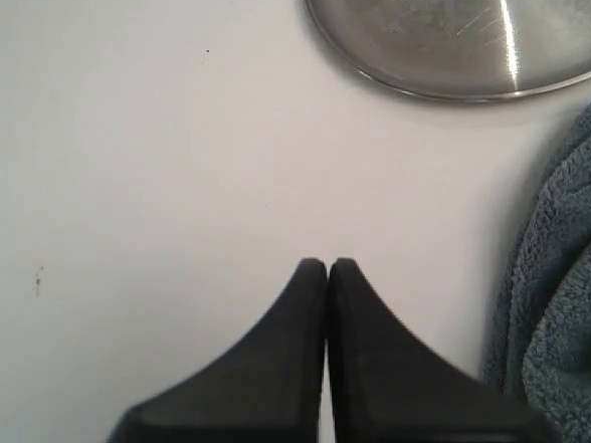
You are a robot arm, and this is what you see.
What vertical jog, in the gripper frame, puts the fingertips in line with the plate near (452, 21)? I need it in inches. The gripper's vertical error to the plate near (452, 21), expressed in its own frame, is 2.3 in up.
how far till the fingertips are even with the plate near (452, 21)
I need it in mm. Approx. 234 mm.
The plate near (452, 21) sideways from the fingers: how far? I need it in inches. Roughly 3.4 in to the right.
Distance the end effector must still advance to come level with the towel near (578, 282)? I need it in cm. 7.3 cm or so.
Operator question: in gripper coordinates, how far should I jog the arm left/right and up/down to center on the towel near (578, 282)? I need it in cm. You'd move 10.3 cm to the right and 3.5 cm down.
